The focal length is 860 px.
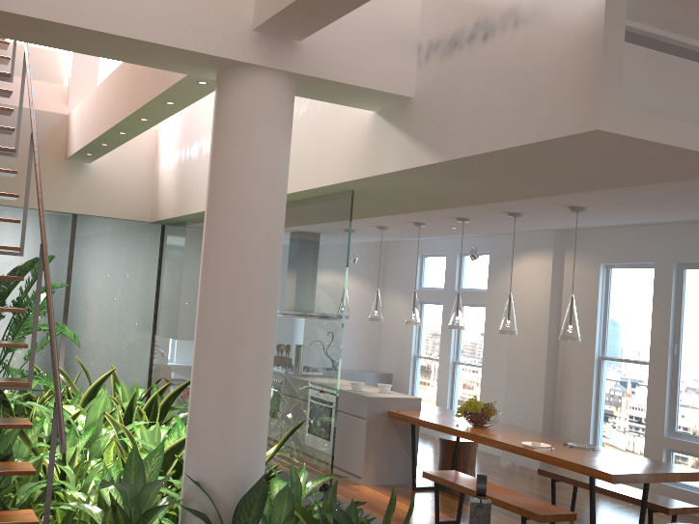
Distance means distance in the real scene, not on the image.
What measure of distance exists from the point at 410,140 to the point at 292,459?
206cm

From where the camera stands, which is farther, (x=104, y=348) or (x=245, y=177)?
(x=104, y=348)

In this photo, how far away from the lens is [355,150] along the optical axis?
414 cm

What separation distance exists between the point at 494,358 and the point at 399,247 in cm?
288

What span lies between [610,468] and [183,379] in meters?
3.22

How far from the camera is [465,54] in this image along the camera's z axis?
339 centimetres

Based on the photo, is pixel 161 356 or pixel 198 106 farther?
pixel 161 356

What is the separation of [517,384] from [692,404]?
2.33m

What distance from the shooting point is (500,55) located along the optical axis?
3185 millimetres

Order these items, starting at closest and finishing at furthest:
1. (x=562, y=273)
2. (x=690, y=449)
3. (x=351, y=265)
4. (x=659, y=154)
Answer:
(x=659, y=154) → (x=690, y=449) → (x=562, y=273) → (x=351, y=265)

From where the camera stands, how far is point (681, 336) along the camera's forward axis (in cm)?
827

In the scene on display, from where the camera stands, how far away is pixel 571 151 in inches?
121

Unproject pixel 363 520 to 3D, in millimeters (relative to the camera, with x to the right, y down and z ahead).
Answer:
(68, 1265, 4184)

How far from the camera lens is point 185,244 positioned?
6.97 m

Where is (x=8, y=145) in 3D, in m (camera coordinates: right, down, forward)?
(-2.78, -0.95, 6.95)

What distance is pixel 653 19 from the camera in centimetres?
293

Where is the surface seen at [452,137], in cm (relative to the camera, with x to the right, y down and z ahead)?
(41, -50, 342)

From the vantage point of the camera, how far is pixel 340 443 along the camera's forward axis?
8.50m

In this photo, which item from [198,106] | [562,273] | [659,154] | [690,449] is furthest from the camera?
[562,273]

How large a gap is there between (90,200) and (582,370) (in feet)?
17.8

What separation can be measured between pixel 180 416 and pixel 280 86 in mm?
3372

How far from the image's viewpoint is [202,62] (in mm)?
3389
